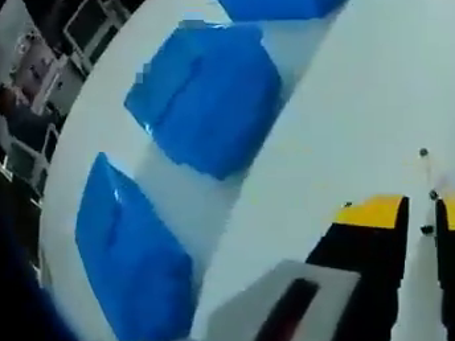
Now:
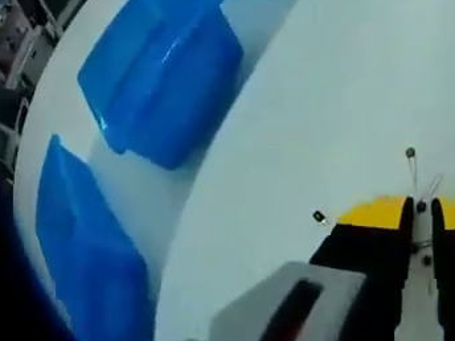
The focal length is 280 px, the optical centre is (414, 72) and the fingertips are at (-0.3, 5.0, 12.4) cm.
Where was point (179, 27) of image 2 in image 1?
[222, 60]
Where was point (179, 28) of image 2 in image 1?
[222, 61]
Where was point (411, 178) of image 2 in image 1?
[424, 173]
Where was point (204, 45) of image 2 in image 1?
[247, 74]
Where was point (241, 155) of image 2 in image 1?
[283, 165]
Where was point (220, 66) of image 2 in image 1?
[262, 92]
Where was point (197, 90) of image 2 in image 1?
[244, 112]
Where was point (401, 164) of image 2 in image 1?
[415, 162]
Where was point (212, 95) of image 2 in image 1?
[256, 117]
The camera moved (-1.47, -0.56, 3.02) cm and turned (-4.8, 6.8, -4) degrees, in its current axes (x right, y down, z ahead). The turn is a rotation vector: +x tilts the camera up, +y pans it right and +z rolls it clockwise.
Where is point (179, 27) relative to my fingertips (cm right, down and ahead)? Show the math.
Same point in image 1: (222, 60)
Lens distortion: too large to triangulate
Depth: about 18.7 cm
Right of the camera: about -21.8 cm
Down from the camera: about -4.3 cm
From the fingertips = (right, down, depth) - fingertips = (-21.8, -4.3, 18.7) - (-0.3, 5.0, 12.4) = (-21.5, -9.3, 6.3) cm
Between the fingers? no
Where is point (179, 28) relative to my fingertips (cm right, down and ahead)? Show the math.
Same point in image 1: (222, 61)
Lens distortion: too large to triangulate
Depth: about 18.7 cm
Right of the camera: about -21.8 cm
Down from the camera: about -4.1 cm
From the fingertips = (right, down, depth) - fingertips = (-21.8, -4.1, 18.7) - (-0.3, 5.0, 12.4) = (-21.5, -9.1, 6.3) cm
Between the fingers? no
